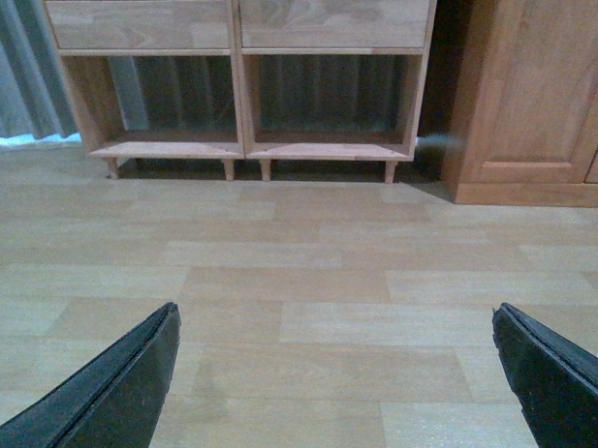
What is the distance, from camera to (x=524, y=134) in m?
1.16

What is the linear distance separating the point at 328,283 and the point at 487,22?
0.82m

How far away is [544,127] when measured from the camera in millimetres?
1142

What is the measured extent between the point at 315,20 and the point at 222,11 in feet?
0.91

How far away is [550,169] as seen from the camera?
1204 millimetres

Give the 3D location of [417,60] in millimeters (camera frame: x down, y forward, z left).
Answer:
(-529, 1246, -383)

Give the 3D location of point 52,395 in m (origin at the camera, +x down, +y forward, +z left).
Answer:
(0.030, 0.067, 0.043)

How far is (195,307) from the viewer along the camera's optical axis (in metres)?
0.85

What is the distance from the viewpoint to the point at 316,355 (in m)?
0.74

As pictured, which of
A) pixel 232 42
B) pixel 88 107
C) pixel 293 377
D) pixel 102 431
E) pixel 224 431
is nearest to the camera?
pixel 102 431

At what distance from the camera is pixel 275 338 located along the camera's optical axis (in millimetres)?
778

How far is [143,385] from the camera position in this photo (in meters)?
0.08

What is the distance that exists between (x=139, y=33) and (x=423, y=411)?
127.1 cm

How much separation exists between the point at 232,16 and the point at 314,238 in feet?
2.30

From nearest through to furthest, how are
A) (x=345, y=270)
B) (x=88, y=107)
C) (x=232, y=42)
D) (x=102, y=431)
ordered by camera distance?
(x=102, y=431)
(x=345, y=270)
(x=232, y=42)
(x=88, y=107)

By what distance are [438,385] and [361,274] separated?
1.093 ft

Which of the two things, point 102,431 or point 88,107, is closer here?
point 102,431

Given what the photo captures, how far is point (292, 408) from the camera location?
2.097ft

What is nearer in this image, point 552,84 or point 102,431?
point 102,431

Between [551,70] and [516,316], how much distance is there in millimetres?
1250

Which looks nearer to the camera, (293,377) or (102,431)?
(102,431)

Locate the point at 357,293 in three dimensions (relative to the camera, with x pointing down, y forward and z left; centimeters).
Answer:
(16.2, 88.9, -13.5)

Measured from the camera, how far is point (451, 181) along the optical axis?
4.302ft
